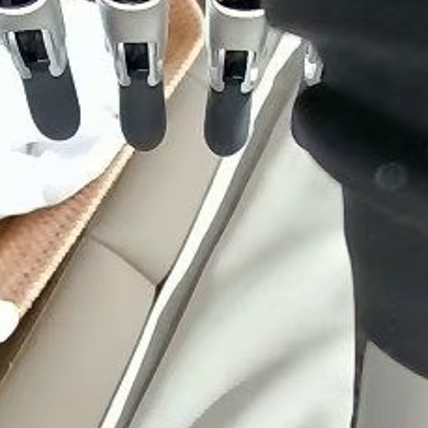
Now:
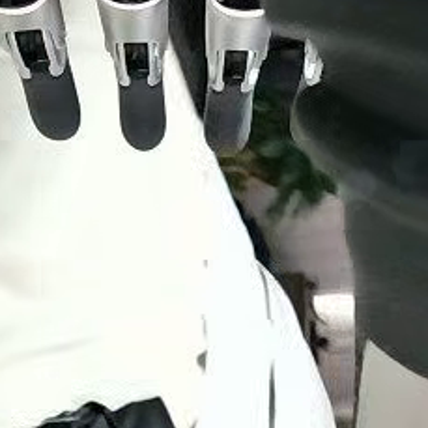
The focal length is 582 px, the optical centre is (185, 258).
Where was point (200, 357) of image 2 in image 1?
out of view
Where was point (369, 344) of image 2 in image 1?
on the gripper
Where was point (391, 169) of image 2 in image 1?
on the gripper
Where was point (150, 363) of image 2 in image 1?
out of view
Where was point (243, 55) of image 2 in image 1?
on the gripper
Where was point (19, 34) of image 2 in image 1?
on the gripper
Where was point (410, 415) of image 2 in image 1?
on the gripper
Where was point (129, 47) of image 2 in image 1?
on the gripper
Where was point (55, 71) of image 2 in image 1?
on the gripper
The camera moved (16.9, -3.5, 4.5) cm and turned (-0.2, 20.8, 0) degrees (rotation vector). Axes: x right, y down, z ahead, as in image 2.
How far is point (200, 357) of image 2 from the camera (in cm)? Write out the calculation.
Match in image 1: out of view, so can't triangulate
Depth by eye ≈ 81.3 cm
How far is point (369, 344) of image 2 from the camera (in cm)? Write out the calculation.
Match in image 1: it moves with the camera, so can't triangulate
Depth by eye ≈ 6.8 cm
